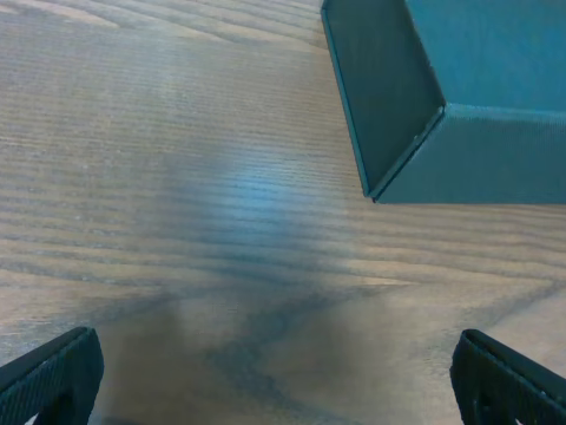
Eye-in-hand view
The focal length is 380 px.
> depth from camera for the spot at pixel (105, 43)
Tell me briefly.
Depth: 24.6 centimetres.
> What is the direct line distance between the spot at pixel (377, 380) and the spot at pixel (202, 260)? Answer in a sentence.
I get 10.3 centimetres.
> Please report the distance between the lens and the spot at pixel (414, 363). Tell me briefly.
Approximately 19.3 centimetres.
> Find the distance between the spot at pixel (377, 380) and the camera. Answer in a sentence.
The camera is 18.4 centimetres from the spot at pixel (377, 380).
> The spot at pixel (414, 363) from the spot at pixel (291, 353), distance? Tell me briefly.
~6.4 centimetres
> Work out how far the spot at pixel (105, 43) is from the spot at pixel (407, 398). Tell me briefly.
~27.3 centimetres
